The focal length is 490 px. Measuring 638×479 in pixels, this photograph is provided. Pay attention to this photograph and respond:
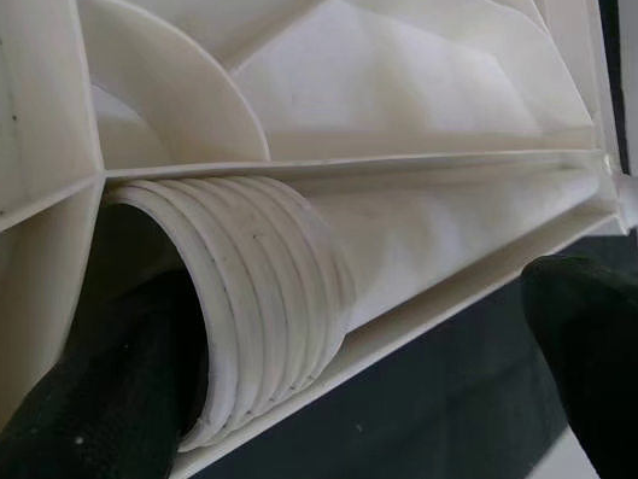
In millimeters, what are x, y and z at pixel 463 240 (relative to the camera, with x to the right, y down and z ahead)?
(41, 0, 138)

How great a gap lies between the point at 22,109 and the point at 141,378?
0.188 ft

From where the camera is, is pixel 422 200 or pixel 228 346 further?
pixel 422 200

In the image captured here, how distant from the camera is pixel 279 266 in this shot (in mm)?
78

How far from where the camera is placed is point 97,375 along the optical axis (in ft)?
0.20

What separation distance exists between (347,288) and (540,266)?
0.04 m

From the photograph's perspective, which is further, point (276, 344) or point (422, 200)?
point (422, 200)

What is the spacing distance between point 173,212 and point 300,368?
3.4 centimetres

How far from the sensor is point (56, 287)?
0.08 metres

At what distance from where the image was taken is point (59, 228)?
0.08m

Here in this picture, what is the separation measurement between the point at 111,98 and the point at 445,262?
90 mm

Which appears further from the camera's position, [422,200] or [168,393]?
[422,200]

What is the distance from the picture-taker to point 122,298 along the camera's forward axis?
0.233 feet

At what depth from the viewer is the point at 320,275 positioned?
8.2cm

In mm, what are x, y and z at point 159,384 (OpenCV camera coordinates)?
(-21, 20, 67)

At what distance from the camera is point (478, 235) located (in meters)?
0.14

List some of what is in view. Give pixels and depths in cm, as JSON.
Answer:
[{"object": "threaded leg socket", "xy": [264, 287], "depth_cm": 7.5}]

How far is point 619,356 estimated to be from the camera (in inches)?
2.80
